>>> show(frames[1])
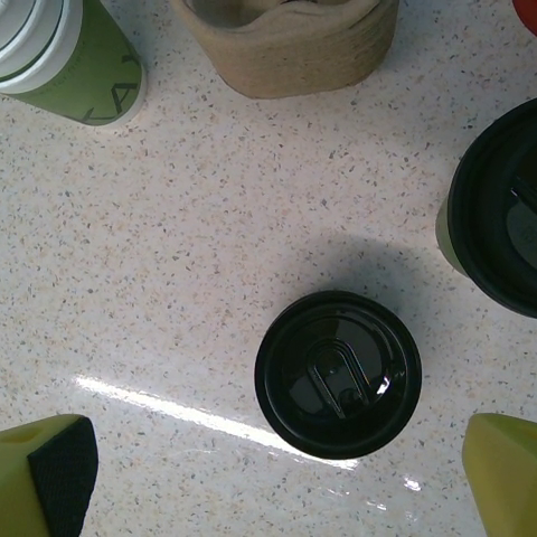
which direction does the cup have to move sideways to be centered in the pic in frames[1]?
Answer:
right
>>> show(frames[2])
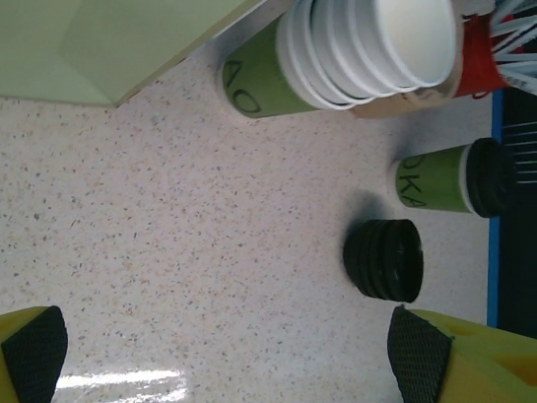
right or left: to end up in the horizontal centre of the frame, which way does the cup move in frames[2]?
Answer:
left
